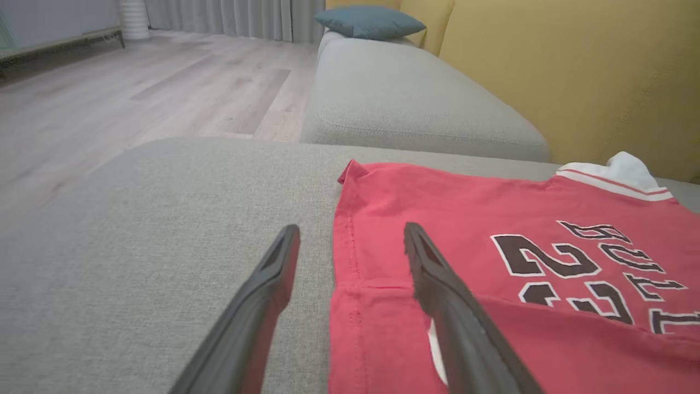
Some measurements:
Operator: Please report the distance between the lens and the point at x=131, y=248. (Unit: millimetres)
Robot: 201 mm
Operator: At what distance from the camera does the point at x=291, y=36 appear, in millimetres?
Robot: 3112 mm
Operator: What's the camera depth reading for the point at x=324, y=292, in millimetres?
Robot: 182 mm
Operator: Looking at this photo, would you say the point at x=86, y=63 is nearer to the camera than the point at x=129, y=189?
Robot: no
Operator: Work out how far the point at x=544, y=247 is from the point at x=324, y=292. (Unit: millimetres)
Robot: 194 mm
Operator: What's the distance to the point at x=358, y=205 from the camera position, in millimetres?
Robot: 232 mm
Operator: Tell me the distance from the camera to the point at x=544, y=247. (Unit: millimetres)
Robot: 228 mm
